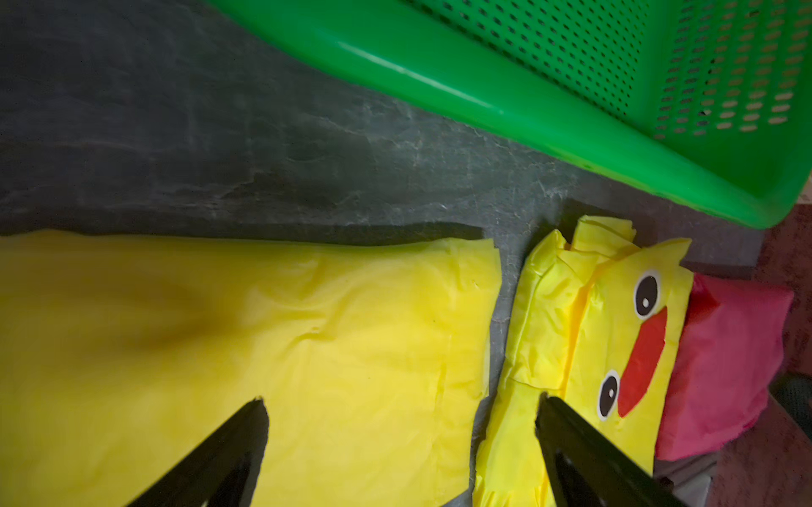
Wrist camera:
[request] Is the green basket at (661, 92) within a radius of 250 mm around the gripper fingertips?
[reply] No.
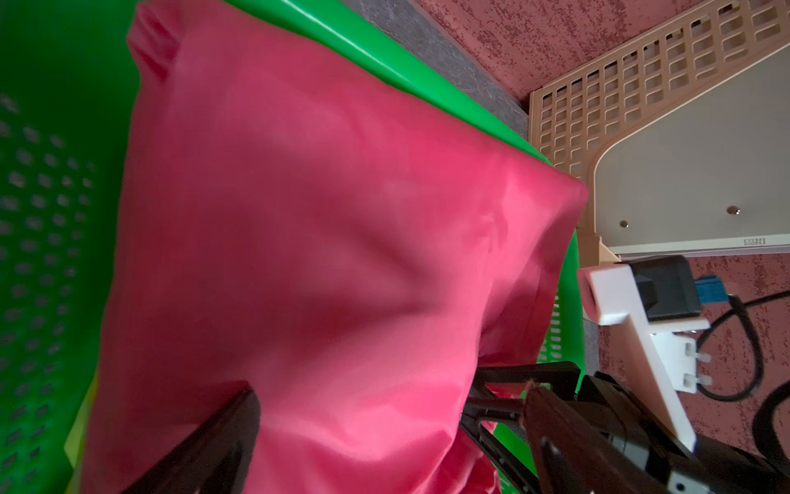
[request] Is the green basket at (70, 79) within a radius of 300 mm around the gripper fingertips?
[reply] Yes.
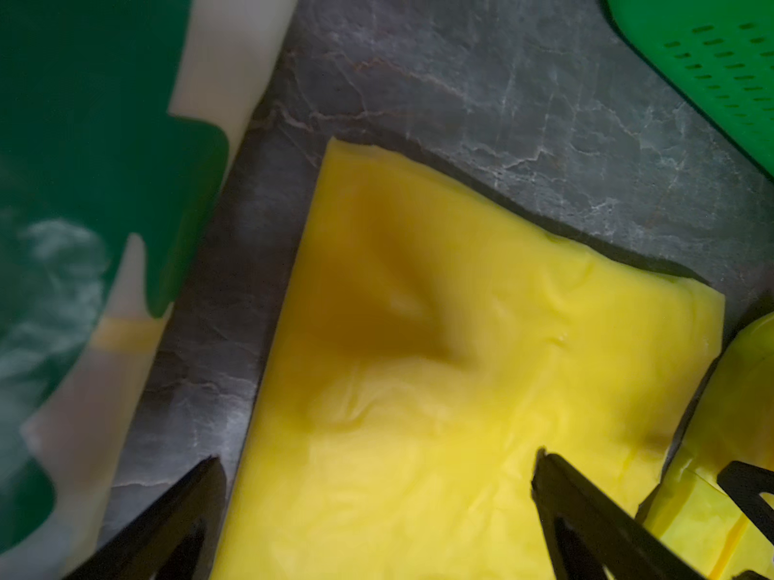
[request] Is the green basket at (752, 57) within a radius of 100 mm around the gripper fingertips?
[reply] No.
